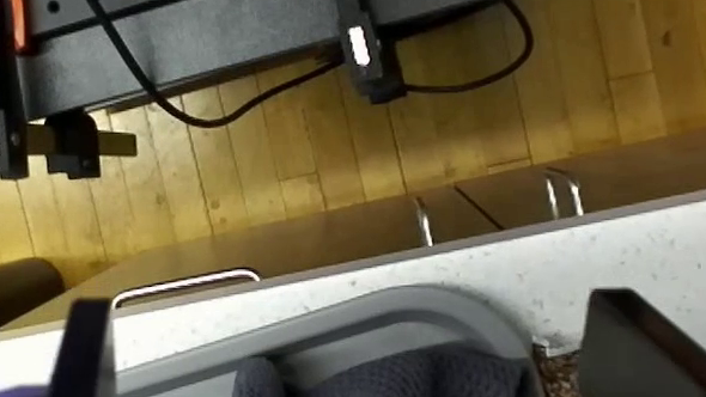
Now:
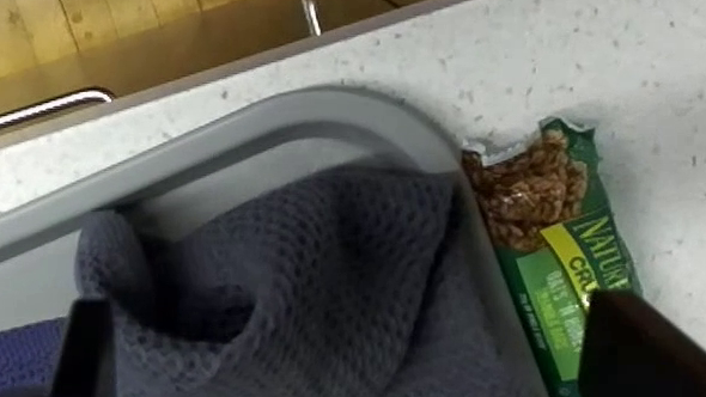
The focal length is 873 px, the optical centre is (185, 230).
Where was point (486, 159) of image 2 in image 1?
[549, 351]
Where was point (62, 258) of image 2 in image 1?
[223, 389]
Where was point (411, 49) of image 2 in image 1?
[496, 264]
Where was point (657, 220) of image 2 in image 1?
out of view
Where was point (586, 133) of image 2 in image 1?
hidden
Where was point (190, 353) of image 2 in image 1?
out of view
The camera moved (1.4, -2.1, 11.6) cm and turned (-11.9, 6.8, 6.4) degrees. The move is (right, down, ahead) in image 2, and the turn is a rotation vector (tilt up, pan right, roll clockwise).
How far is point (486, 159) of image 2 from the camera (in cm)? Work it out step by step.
In image 1: (549, 351)
Lens distortion: small
Corrected for the turn = (549, 351) rotated by (11.9, -6.8, -6.4) degrees = (432, 134)
Disparity in x = 432 − 486 = -54 px
Pixels from centre = 432 − 185 = 247 px
Depth = (focal length × move right − pixels from centre × move ahead) ÷ disparity = (873 × 1.4 − 247 × 11.6) ÷ (-54) = (1222.2 − 2865.2) ÷ (-54) = -1643 ÷ (-54) = 30.4 cm
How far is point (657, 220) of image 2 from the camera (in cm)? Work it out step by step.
In image 1: out of view, so can't triangulate
Estimated depth ≈ 32.2 cm
